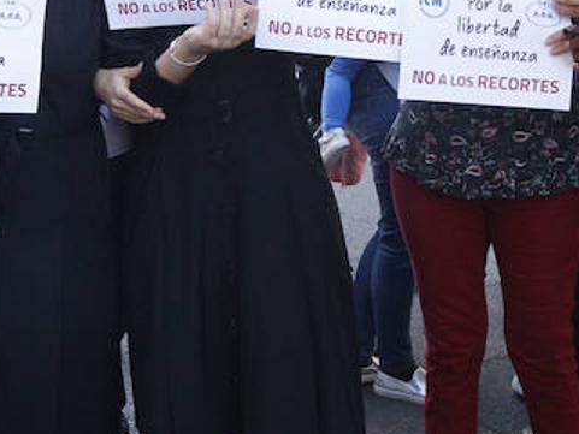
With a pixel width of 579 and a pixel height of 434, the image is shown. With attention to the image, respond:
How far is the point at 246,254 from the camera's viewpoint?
2.89 meters

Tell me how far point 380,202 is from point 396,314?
43cm

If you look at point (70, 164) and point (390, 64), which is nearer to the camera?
point (70, 164)

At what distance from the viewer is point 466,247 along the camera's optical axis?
2.96 m

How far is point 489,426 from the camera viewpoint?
407cm

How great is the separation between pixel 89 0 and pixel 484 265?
123cm

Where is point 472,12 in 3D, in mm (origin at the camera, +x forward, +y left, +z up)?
(2667, -432, 482)

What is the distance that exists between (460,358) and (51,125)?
1.22m

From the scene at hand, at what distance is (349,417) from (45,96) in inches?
43.7

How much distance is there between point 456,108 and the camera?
2.85 meters

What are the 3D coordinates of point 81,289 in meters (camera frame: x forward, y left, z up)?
(2.83, 0.50, -0.17)

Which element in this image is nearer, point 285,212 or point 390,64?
point 285,212

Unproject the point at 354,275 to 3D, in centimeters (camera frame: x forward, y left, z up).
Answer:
(522, -30, -26)

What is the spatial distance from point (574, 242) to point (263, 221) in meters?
0.79

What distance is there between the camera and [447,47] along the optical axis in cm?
268

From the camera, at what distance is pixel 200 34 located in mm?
2612

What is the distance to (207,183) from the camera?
2.86 meters

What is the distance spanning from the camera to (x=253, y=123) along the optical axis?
285 centimetres

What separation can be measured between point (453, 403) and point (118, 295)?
3.06 feet

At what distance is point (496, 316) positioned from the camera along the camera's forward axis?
16.6 feet
